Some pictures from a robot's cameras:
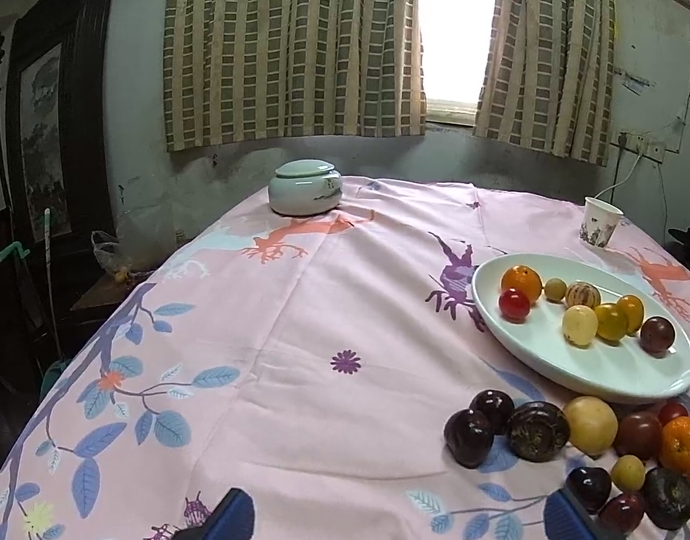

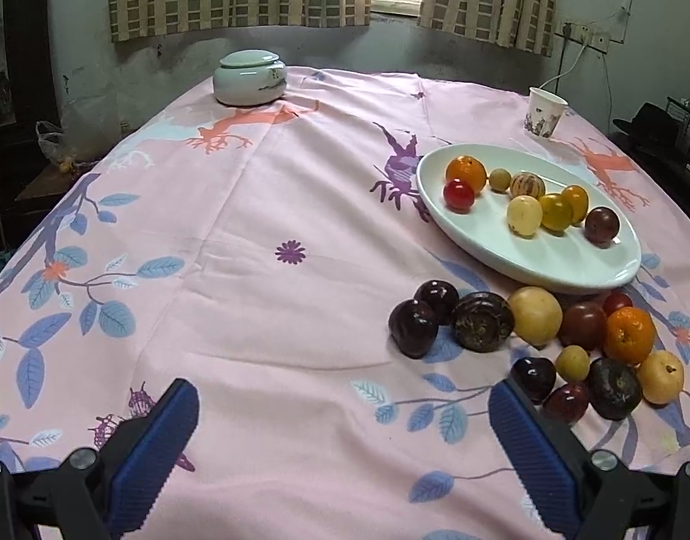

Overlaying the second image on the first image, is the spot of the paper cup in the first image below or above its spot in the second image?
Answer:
below
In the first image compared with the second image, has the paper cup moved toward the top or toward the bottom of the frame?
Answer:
toward the bottom
